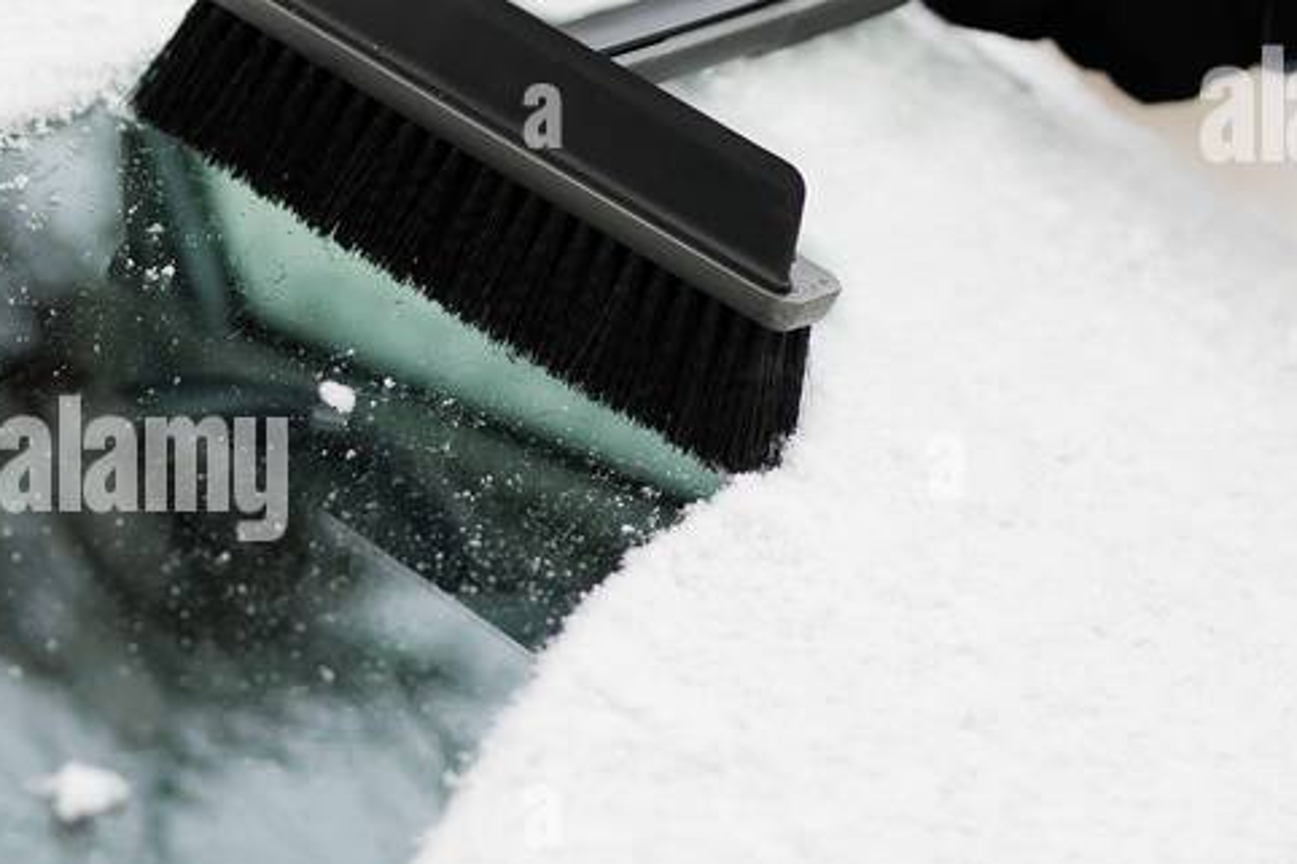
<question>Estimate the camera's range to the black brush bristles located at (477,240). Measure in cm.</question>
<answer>From the lens, the black brush bristles located at (477,240) is about 149.1 centimeters away.</answer>
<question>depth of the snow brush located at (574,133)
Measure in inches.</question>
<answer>Relative to the camera, the snow brush located at (574,133) sits at a depth of 60.1 inches.</answer>
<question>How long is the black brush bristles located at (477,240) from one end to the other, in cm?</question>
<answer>The object referred to as the black brush bristles located at (477,240) is roughly 24.7 centimeters long.</answer>
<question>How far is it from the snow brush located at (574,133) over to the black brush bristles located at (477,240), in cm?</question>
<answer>The snow brush located at (574,133) and the black brush bristles located at (477,240) sit about 6.6 centimeters from each other.</answer>
